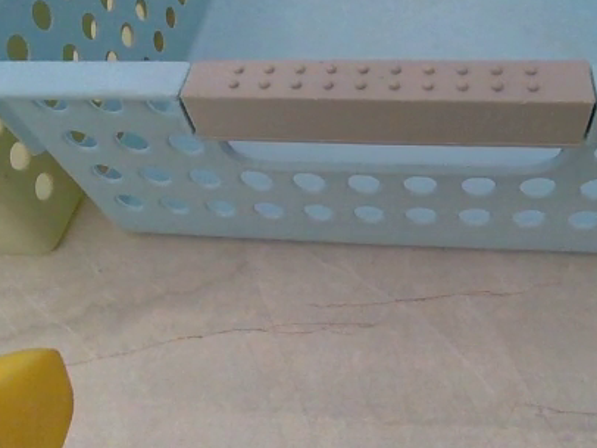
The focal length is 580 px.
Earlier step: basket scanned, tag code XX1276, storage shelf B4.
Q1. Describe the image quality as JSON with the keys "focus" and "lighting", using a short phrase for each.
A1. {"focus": "slightly soft", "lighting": "dim and even"}

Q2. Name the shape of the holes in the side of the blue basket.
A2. oval

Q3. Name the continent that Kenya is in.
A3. Africa

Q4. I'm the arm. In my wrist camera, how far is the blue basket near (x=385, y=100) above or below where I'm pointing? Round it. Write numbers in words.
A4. Three centimetres up.

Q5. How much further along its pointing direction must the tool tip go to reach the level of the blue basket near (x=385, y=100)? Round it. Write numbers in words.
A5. Four centimetres.

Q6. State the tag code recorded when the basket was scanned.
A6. XX1276

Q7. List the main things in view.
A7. blue basket with a brownish handle, part of a green basket, yellow object, marble-look surface

